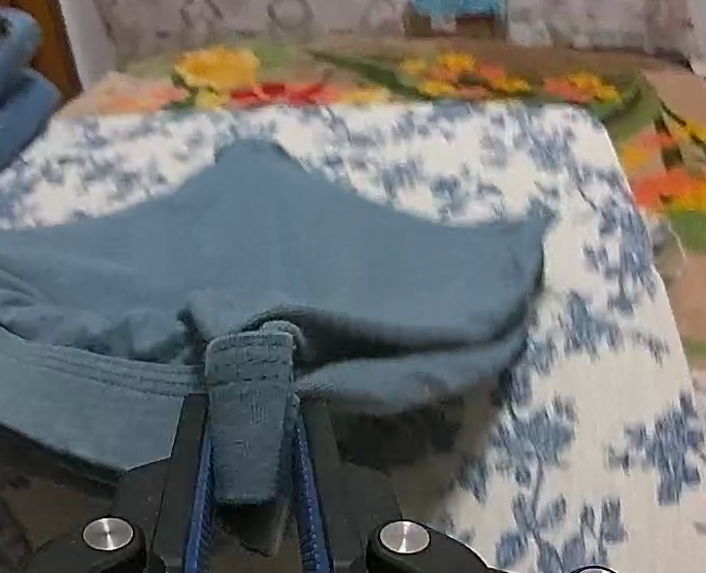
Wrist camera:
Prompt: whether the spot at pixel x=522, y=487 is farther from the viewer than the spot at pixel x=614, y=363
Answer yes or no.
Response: no

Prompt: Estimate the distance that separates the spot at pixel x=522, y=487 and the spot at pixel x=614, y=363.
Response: 3.1 inches

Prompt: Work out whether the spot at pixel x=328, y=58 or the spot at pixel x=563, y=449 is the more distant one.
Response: the spot at pixel x=328, y=58

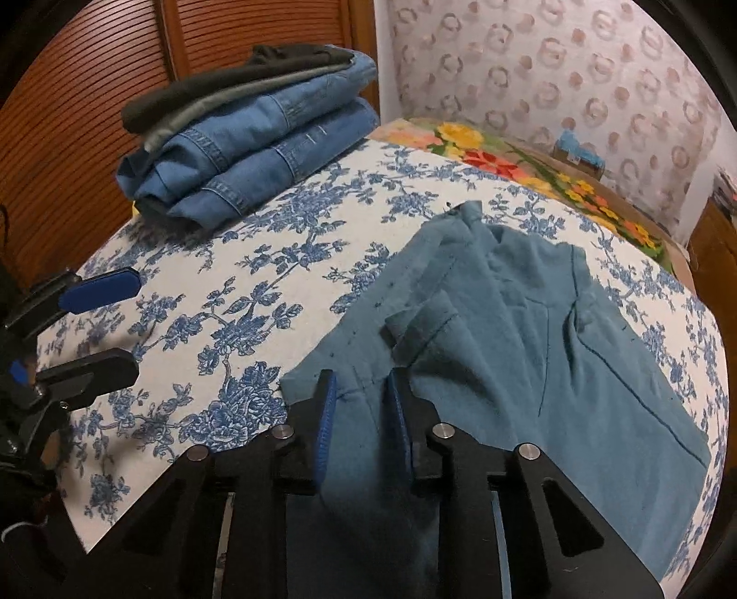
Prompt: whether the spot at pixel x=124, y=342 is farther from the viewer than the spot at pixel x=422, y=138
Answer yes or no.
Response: no

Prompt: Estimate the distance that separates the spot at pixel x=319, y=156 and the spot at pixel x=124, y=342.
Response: 9.5 inches

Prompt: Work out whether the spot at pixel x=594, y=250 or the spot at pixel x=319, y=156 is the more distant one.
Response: the spot at pixel x=319, y=156

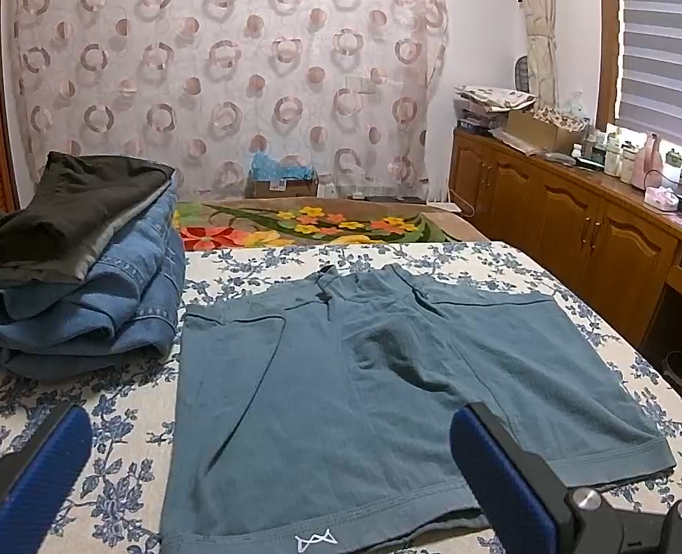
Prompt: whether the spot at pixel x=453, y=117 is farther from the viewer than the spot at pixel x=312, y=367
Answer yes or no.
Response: yes

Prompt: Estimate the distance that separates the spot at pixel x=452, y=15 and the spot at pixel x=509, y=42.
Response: 16.6 inches

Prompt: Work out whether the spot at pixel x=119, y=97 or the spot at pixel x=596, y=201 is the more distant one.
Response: the spot at pixel x=119, y=97

